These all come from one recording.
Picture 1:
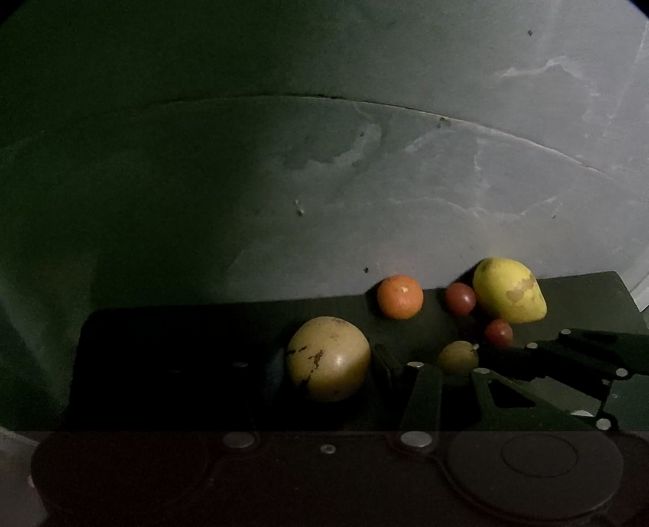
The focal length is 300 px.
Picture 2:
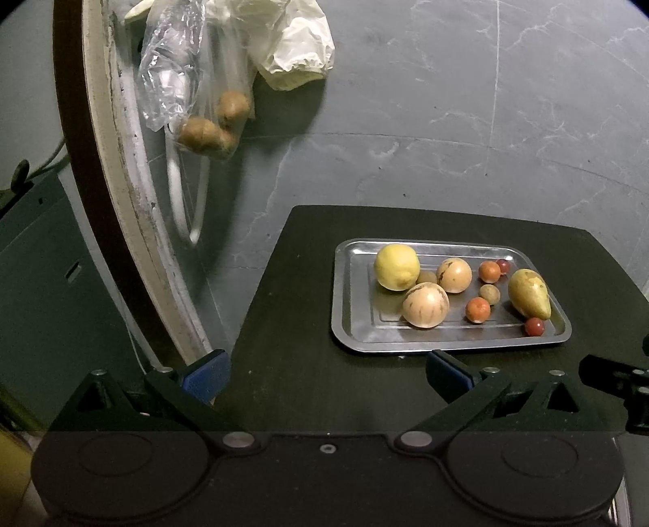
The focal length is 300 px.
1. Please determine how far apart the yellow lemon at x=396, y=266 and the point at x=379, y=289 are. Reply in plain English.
Straight line: 42 millimetres.
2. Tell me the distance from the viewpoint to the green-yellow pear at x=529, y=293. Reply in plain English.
Close to 284 millimetres.
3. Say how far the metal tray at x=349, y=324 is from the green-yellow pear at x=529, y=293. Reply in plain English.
It comes to 211 millimetres.
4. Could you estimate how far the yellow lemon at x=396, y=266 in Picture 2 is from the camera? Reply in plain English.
Roughly 324 millimetres.
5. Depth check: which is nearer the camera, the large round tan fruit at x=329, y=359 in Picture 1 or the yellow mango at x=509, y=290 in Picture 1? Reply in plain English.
That would be the large round tan fruit.
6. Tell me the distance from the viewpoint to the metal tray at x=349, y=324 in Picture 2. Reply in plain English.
The camera is 306 millimetres from the metal tray at x=349, y=324 in Picture 2.
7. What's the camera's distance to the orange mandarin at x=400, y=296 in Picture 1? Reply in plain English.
196 millimetres from the camera.
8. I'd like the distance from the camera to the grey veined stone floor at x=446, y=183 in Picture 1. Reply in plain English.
The depth is 150 millimetres.
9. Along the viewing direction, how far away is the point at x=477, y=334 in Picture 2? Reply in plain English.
292 millimetres or so.
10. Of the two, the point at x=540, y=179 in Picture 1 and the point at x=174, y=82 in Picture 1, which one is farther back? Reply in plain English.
The point at x=540, y=179 in Picture 1 is the more distant one.
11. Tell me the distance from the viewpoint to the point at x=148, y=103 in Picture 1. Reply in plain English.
Roughly 86 millimetres.
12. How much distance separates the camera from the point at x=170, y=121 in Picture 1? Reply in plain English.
Somewhere near 96 millimetres.
